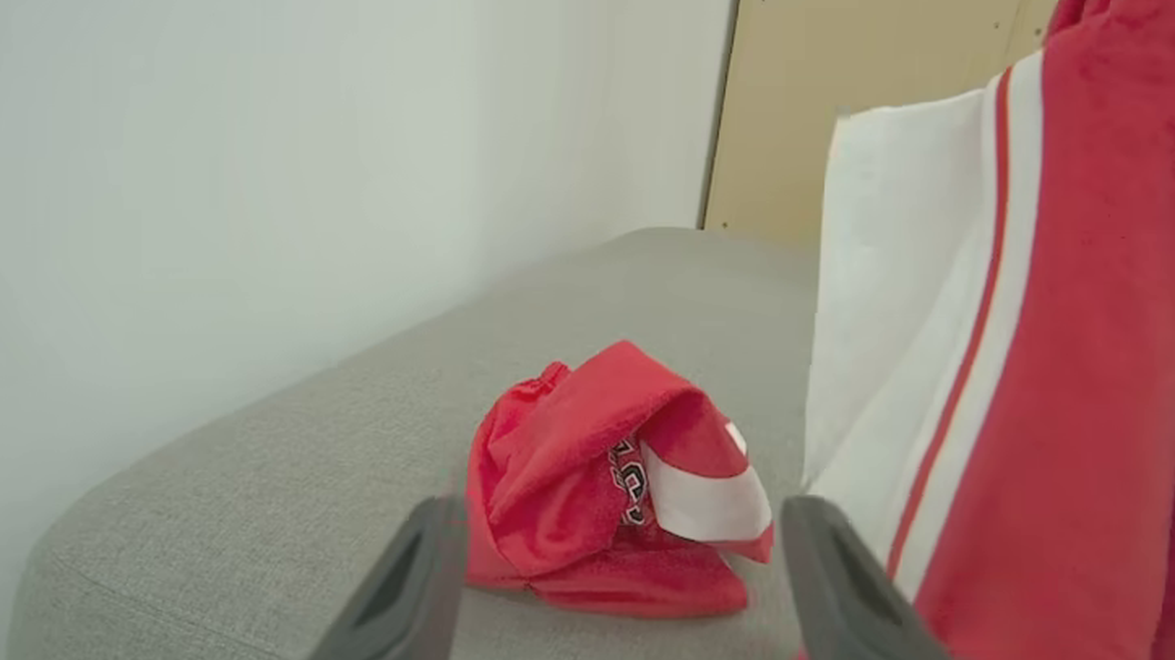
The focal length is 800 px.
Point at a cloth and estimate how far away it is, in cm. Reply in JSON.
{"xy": [617, 492], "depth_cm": 36.6}
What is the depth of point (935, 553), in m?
0.20
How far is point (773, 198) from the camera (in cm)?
187.8
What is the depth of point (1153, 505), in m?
0.19
